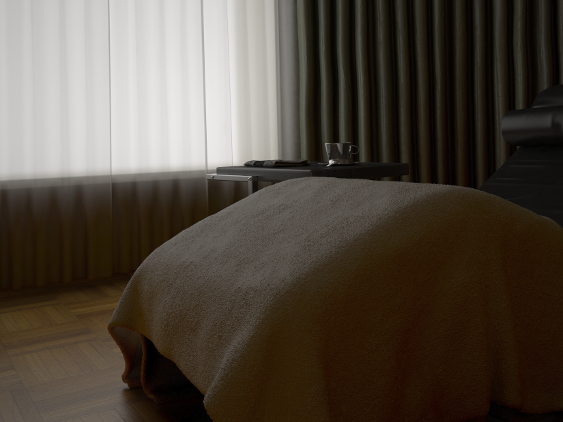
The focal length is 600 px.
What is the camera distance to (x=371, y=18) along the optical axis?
2.98 m

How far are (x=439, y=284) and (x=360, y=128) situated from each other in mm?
1918

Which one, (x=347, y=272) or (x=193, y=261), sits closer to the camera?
(x=347, y=272)

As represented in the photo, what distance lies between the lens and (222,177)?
220 cm

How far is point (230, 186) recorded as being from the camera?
9.68 ft

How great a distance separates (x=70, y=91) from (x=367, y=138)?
4.60 feet

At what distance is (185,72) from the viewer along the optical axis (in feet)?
9.09

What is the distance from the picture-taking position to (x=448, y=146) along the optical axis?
304 centimetres

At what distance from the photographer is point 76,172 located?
2.60 metres

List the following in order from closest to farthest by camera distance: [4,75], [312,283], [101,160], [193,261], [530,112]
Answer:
[312,283] → [193,261] → [530,112] → [4,75] → [101,160]

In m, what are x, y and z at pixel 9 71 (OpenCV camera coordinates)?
(-1.10, -0.56, 2.40)

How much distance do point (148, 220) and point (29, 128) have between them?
2.12 ft

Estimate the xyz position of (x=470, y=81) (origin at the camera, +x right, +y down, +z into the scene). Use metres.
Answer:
(0.96, -0.66, 2.99)

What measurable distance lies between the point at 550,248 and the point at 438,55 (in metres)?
1.80

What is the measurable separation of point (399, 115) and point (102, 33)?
1.46 meters

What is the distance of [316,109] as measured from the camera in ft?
10.2

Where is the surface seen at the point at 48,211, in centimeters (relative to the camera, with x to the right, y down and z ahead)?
(-97, 0, 254)

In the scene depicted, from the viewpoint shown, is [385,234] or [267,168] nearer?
[385,234]

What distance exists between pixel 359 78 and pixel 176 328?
6.70 ft

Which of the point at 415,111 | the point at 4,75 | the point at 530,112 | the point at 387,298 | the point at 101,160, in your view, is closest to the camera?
the point at 387,298

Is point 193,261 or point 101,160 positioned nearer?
point 193,261

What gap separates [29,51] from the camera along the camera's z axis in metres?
2.44

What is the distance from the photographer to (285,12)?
10.0 feet
